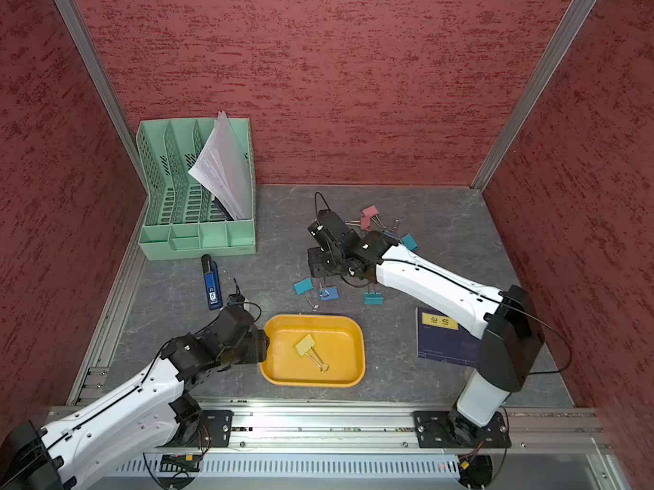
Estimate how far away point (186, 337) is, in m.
0.606
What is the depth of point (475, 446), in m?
0.674
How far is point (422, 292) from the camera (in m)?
0.527
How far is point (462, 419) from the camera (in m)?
0.656
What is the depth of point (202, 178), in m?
0.906
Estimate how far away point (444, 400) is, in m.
0.801
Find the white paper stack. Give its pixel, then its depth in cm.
(221, 170), 95.1 cm
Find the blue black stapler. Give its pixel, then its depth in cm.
(212, 275), 95.0 cm
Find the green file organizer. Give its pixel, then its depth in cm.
(181, 219), 112.0 cm
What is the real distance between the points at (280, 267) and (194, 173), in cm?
36.4
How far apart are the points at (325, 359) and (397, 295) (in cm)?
27.1
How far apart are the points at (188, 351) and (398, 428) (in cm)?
51.4
